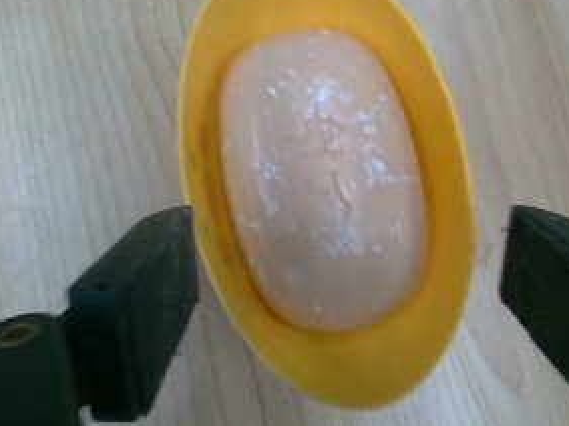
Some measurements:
Do you think the soap at (326, 177) is narrow enough for the gripper fingers if they open to 110 mm? Yes or no?
Yes

Horizontally in the image, is the dish at (453, 220) on the left or the right of the soap at (326, 177)?
Right

